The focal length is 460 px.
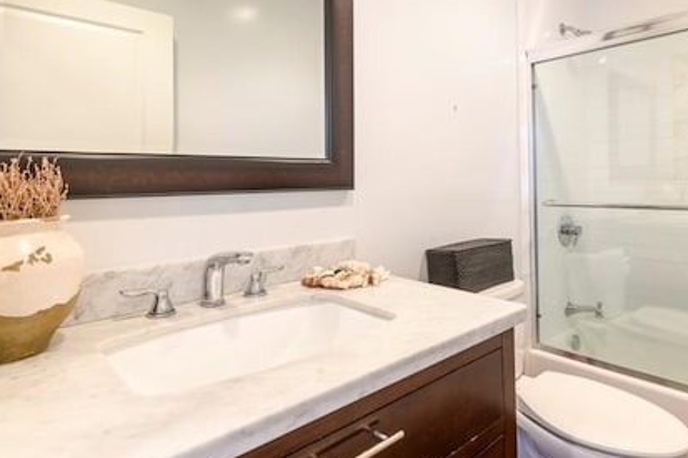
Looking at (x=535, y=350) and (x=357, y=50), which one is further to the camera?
(x=535, y=350)

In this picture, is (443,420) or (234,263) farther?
(234,263)

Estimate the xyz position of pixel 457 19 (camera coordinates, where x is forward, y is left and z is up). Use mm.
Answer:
(1654, -437, 807)

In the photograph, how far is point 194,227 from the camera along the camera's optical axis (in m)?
1.11

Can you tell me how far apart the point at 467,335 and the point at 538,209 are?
1451 mm

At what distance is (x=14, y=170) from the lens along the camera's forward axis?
80cm

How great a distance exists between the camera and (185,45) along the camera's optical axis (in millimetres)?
1070

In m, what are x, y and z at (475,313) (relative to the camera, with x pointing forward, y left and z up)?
(0.93, -0.27, -0.17)

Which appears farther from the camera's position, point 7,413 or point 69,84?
point 69,84

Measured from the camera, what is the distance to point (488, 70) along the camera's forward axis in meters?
1.81

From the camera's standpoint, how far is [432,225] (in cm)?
162

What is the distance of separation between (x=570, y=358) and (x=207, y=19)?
1.89m

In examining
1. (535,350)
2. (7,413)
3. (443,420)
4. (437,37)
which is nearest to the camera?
(7,413)

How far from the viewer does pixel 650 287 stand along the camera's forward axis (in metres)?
2.08

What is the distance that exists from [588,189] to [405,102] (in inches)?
46.9

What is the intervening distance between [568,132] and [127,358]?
2.03m

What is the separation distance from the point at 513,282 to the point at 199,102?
47.6 inches

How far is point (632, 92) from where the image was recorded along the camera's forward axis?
1963 millimetres

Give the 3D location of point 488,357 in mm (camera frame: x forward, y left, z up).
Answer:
(908, -290, -250)

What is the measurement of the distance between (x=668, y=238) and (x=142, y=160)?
7.11 ft

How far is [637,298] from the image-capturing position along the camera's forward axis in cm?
209

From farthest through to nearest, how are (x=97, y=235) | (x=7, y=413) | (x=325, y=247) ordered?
(x=325, y=247) > (x=97, y=235) > (x=7, y=413)

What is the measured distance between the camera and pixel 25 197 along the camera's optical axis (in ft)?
2.58
